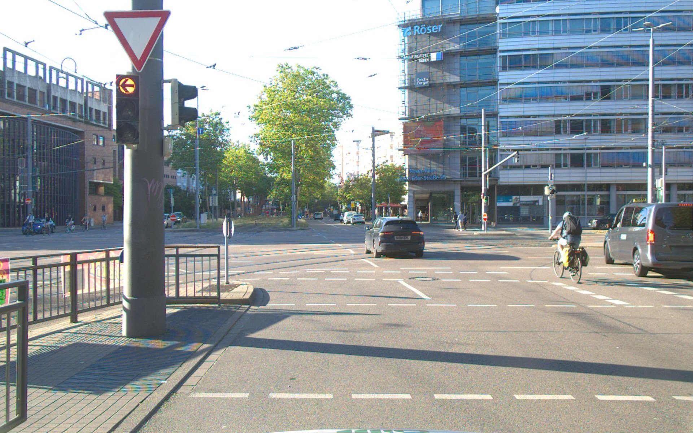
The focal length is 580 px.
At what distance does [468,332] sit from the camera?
25.4 ft

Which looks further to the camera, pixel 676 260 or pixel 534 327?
pixel 676 260

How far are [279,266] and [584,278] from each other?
892 centimetres

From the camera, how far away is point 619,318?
894cm

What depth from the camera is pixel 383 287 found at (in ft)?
40.8

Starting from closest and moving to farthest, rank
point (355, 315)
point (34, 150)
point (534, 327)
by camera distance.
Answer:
point (534, 327), point (355, 315), point (34, 150)

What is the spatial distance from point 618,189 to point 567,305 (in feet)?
182

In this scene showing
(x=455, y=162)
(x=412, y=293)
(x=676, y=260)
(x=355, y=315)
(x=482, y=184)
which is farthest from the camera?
(x=455, y=162)

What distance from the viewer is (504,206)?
2467 inches

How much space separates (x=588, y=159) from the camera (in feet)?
203

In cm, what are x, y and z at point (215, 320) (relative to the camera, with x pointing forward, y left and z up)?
(850, 199, -150)

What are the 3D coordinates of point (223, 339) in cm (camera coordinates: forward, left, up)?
(729, 160, -151)

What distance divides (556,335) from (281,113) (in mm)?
62094

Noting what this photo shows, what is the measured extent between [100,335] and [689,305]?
9.51 meters

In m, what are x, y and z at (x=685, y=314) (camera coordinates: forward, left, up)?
(9.32, -5.34, -1.54)

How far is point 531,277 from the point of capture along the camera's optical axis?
578 inches

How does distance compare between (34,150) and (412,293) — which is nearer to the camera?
(412,293)

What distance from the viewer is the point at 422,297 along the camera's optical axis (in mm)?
11002

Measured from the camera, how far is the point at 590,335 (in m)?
7.62

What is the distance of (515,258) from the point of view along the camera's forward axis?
19.9m

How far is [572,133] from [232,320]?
188ft

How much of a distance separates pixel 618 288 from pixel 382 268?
6.37 metres

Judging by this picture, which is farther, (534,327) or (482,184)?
(482,184)
